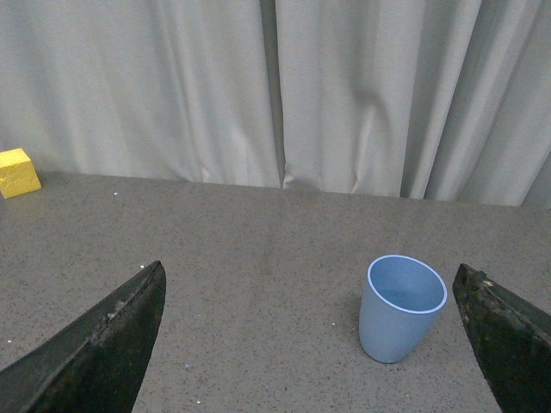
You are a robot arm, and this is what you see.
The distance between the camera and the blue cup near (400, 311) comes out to 31 cm.
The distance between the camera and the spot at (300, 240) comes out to 56 cm.
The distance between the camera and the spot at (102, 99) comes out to 60 cm.
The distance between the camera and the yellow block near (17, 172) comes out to 60 cm.
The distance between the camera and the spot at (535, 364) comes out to 7 cm.
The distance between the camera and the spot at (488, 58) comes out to 55 cm.
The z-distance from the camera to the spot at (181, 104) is 60 cm.
